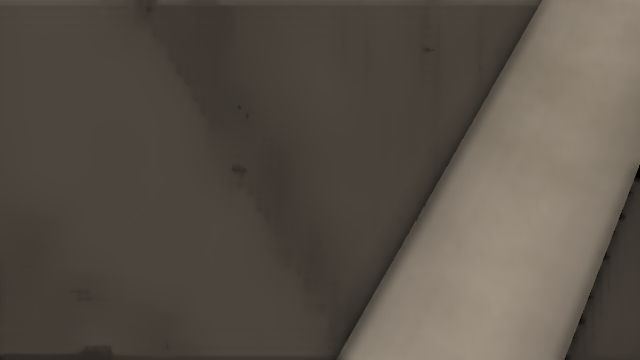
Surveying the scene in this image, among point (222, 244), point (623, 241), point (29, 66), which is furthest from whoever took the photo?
point (623, 241)

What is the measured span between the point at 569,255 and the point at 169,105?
0.20 metres

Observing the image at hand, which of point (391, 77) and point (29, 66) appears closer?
point (29, 66)

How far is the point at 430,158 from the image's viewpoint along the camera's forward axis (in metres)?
0.23

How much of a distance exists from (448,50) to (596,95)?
123mm

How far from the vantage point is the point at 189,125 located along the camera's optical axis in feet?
0.28

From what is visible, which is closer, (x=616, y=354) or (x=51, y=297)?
(x=51, y=297)

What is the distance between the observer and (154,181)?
0.276ft

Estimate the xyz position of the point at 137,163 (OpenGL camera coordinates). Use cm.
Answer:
(-2.9, 0.3, -7.9)

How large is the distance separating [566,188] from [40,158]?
0.766 feet

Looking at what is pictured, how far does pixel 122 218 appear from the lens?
8.1 cm

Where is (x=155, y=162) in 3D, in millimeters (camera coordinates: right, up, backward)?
(-27, 3, -83)

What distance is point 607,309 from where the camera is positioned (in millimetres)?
153

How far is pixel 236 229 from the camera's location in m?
0.11

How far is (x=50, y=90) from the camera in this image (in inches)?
2.47

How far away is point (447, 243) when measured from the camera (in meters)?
0.24

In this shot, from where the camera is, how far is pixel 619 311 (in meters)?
0.13

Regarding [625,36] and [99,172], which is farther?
[625,36]

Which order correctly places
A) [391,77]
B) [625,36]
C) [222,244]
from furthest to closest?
[625,36], [391,77], [222,244]

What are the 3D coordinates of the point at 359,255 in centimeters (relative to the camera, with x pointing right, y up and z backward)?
(1.5, -2.9, -19.2)

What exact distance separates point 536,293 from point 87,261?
0.634 ft

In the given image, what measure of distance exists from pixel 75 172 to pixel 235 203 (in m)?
0.04

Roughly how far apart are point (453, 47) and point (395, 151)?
0.160 ft
